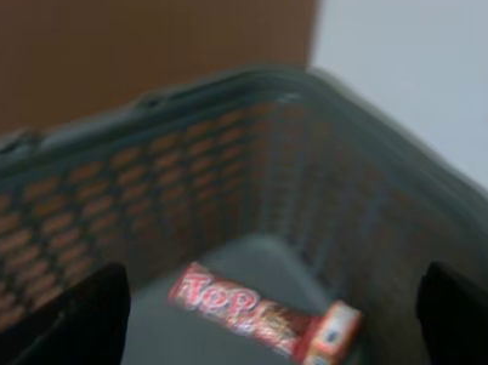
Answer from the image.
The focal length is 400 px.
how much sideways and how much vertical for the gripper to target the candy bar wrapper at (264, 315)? 0.2 inches left; 11.8 inches down.
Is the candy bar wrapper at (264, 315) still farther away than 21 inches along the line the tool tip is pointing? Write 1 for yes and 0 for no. 0
